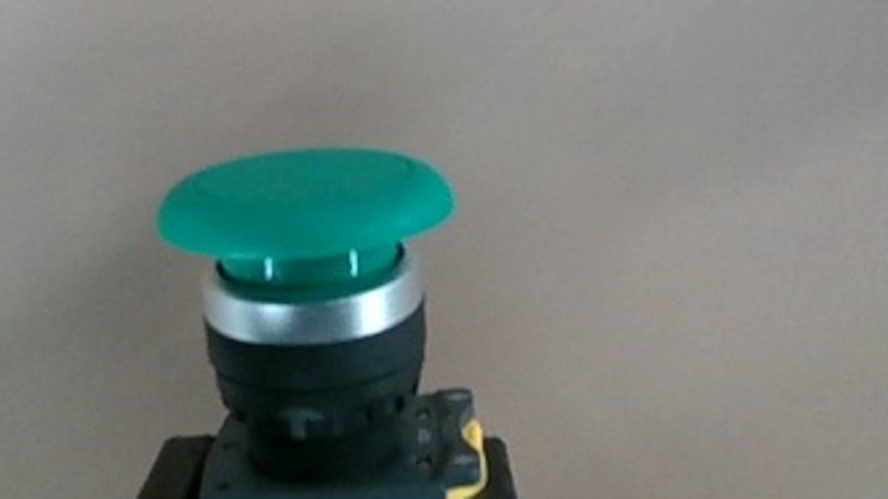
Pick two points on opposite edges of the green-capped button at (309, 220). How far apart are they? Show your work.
Actual size ~ 4.0 cm
Edge pixels: (158, 220), (444, 220)
Size in the image = 444 - 158 = 286 px
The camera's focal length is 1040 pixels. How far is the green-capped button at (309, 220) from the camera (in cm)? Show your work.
Distance from the camera = focal length * actual size / size in the image = 1040 * 4.0 / 286 = 14.5 cm
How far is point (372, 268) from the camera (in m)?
0.144
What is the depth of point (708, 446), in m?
0.312
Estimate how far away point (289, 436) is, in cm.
14.1
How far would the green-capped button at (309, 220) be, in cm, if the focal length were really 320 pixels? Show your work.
Distance from the camera = focal length * actual size / size in the image = 320 * 4.0 / 286 = 4.5 cm
